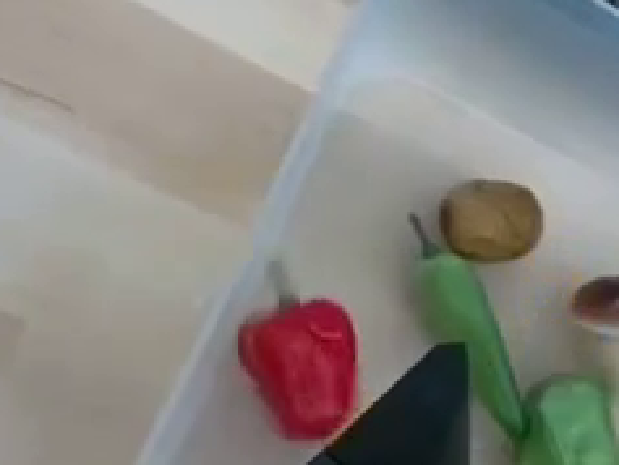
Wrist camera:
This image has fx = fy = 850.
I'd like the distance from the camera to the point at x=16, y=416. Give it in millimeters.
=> Its depth is about 220mm.
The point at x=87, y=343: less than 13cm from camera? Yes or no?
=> No.
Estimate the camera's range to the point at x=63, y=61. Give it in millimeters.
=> The point at x=63, y=61 sits about 239mm away.
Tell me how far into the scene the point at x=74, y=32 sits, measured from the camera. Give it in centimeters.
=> 24.1cm or so.
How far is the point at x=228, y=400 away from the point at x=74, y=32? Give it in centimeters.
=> I'd say 10.5cm.
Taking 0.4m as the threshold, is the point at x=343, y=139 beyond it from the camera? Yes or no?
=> No.
